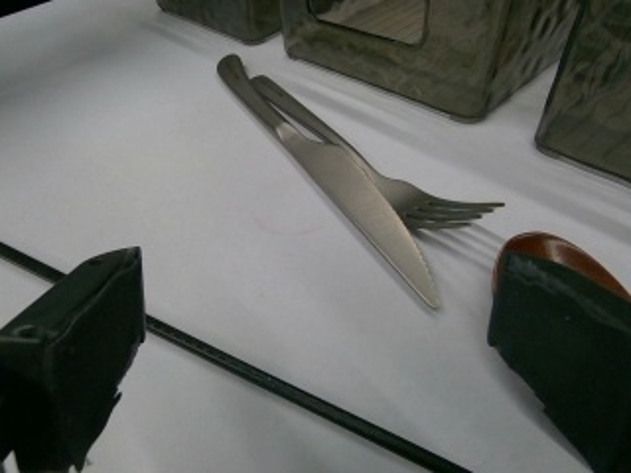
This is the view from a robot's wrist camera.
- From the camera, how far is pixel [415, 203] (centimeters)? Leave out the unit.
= 18.6
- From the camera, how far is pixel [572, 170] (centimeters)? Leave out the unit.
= 19.7
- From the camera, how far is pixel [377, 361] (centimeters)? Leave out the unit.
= 14.3
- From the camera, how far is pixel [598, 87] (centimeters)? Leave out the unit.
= 17.6
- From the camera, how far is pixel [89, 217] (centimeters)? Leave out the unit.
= 20.5
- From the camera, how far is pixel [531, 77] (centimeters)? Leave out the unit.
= 24.1
